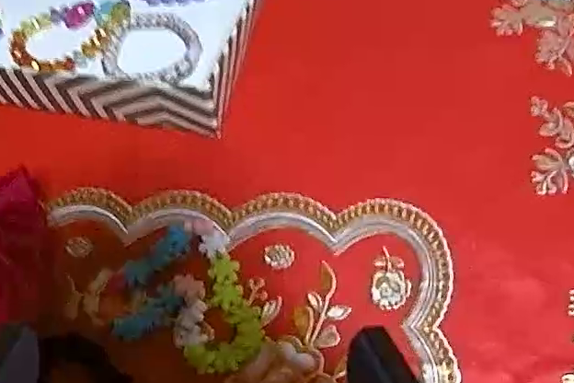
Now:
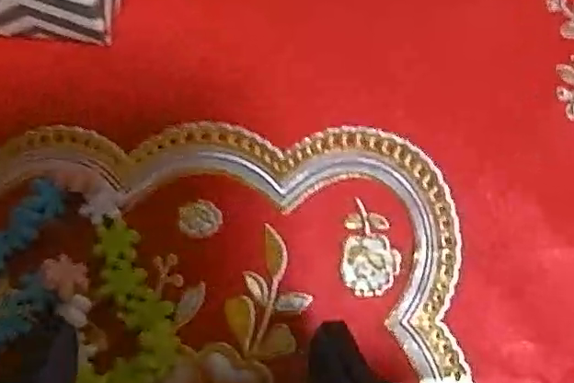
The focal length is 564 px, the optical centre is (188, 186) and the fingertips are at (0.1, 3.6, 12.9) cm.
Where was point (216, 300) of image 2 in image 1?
[288, 308]
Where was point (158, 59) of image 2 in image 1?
[252, 148]
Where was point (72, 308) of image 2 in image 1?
[193, 309]
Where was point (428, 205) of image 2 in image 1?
[431, 252]
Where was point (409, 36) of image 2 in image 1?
[426, 136]
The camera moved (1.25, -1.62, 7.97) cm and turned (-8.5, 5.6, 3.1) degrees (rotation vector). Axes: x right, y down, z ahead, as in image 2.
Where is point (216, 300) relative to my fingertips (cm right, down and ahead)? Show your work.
In image 1: (288, 308)
Lens distortion: small
Corrected for the turn = (288, 308) rotated by (8.5, -5.6, -3.1) degrees = (234, 218)
Shift in y = 218 - 300 = -82 px
Pixels from centre = 218 - 186 = 32 px
Depth = (focal length · move down - pixels from centre · move ahead) / shift = (564 · (-1.62) - 32 · 7.97) / (-82) = (-913.68 - 255.04) / (-82) = -1168.72 / (-82) = 14.3 cm
Right of the camera = (x - centre x) · depth / focal length = (216 - 188) · 14.3 / 564 = 0.7 cm
Down from the camera = (y - centre y) · depth / focal length = (300 - 186) · 14.3 / 564 = 2.9 cm
From the fingertips = (right, down, depth) - fingertips = (0.7, 2.9, 14.3) - (0.1, 3.6, 12.9) = (0.6, -0.7, 1.4) cm
Is that point where the fingertips would close? no
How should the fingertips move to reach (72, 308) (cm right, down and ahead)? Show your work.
In image 1: (193, 309)
Lens distortion: small
Corrected for the turn = (193, 309) rotated by (8.5, -5.6, -3.1) degrees = (142, 225)
Shift in y = 225 - 308 = -83 px
Pixels from centre = 225 - 186 = 39 px
Depth = (focal length · move down - pixels from centre · move ahead) / shift = (564 · (-1.62) - 39 · 7.97) / (-83) = (-913.68 - 310.83) / (-83) = -1224.51 / (-83) = 14.8 cm
Right of the camera = (x - centre x) · depth / focal length = (72 - 188) · 14.8 / 564 = -3.0 cm
Down from the camera = (y - centre y) · depth / focal length = (308 - 186) · 14.8 / 564 = 3.2 cm
From the fingertips = (right, down, depth) - fingertips = (-3.0, 3.2, 14.8) - (0.1, 3.6, 12.9) = (-3.1, -0.4, 1.9) cm
Is that point where the fingertips would close? no
